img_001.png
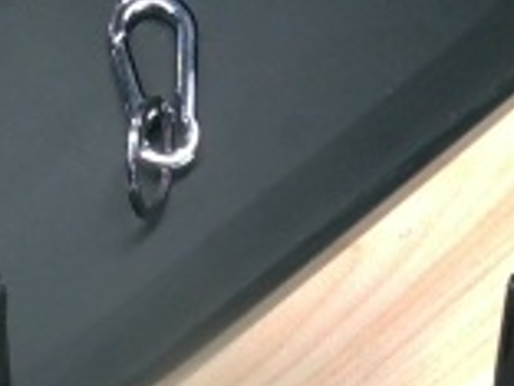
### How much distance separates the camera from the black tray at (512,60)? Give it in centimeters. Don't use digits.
twenty-two centimetres

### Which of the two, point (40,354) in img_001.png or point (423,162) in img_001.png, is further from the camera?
point (423,162) in img_001.png

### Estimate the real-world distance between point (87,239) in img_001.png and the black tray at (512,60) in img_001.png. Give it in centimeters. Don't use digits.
thirteen centimetres

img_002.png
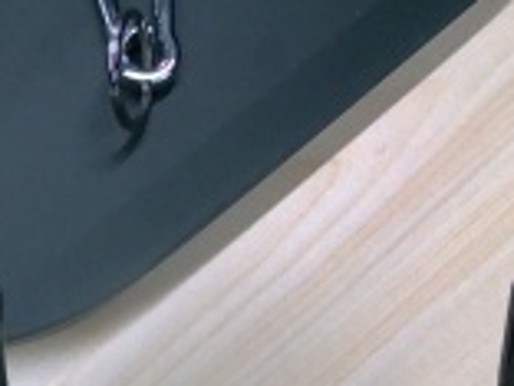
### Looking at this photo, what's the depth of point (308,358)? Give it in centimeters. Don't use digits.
nineteen centimetres

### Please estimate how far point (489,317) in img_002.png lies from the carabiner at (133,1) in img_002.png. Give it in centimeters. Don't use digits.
thirteen centimetres

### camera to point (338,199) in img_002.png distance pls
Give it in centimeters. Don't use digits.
twenty-one centimetres

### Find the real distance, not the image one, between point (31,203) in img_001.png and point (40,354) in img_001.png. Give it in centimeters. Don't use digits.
four centimetres

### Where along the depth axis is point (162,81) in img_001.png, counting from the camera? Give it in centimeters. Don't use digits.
twenty centimetres

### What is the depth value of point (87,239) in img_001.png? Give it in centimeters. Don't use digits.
eighteen centimetres

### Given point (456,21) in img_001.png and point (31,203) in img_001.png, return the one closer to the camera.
point (31,203) in img_001.png

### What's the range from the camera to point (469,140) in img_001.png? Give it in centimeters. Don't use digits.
twenty-one centimetres

